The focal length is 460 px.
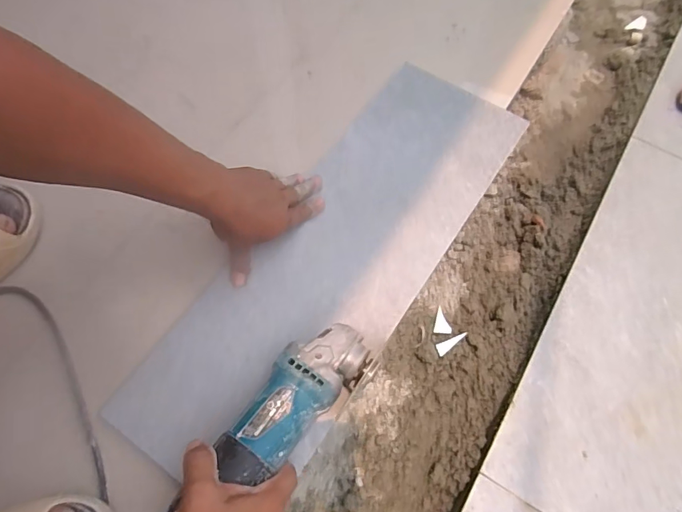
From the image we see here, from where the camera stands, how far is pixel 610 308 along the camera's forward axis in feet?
2.050

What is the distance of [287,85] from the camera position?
0.666 metres

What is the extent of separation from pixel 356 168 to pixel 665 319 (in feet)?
1.520

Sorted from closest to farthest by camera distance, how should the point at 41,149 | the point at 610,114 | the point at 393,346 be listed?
1. the point at 41,149
2. the point at 393,346
3. the point at 610,114

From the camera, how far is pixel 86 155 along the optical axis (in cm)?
29.8

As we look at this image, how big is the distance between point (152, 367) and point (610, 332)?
57.2 centimetres

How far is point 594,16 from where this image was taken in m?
0.963

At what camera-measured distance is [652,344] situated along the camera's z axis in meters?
0.602

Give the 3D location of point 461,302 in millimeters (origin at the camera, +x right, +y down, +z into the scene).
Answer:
(180, 70, 684)

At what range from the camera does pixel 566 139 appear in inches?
31.79

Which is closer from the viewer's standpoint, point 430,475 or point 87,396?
point 87,396

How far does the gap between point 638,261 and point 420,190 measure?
1.128ft

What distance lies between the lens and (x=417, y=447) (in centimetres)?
59.9

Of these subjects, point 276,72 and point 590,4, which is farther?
point 590,4

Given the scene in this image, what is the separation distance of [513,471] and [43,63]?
0.590m

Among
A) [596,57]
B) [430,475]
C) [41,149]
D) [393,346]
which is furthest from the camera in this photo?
[596,57]

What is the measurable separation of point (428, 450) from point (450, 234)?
283 mm

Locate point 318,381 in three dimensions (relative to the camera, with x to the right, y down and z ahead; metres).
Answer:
(-0.020, 0.113, 0.411)

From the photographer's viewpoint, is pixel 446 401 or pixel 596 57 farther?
pixel 596 57

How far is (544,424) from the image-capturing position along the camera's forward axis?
0.564 m

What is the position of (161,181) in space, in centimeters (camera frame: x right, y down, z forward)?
(-13.6, -5.7, 34.7)

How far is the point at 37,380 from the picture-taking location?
1.548 ft

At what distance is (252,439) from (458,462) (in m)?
0.313
